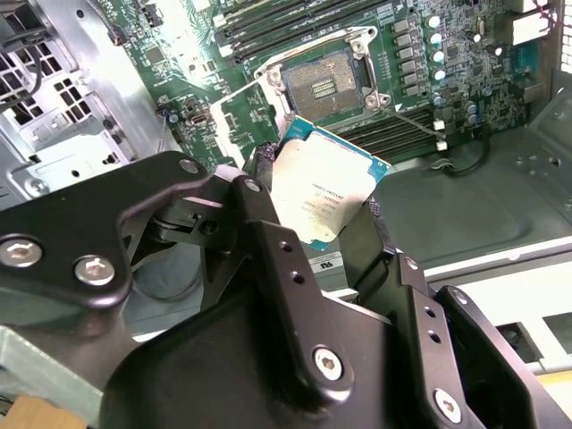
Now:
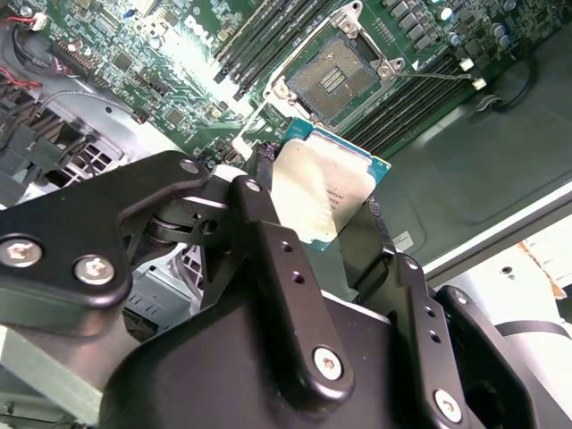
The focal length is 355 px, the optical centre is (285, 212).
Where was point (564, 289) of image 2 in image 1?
hidden
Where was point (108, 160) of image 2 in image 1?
[57, 67]
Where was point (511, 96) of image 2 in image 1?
[462, 167]
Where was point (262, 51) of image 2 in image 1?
[271, 31]
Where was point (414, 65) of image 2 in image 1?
[396, 107]
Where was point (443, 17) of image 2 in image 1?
[436, 77]
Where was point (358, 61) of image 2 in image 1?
[353, 81]
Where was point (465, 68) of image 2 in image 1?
[436, 127]
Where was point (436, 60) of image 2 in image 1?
[416, 110]
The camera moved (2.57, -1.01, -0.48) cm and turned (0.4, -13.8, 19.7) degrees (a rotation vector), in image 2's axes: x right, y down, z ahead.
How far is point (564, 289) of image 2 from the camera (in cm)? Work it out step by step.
Match in image 1: hidden, so can't triangulate
Depth ≈ 45.1 cm
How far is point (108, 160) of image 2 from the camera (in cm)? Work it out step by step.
Match in image 1: (57, 67)
Lens distortion: small
Without the rotation = (57, 67) rotated by (-0.4, 13.8, -19.7) degrees = (133, 149)
Parallax in x = 133 - 108 = 25 px
Pixels from centre = 133 - 285 = -152 px
Depth = (focal length * move right - pixels from centre * move ahead) / parallax = (355 * 2.57 - (-152) * (-0.48)) / 25 = (912.35 - 72.96) / 25 = 839.39 / 25 = 33.6 cm
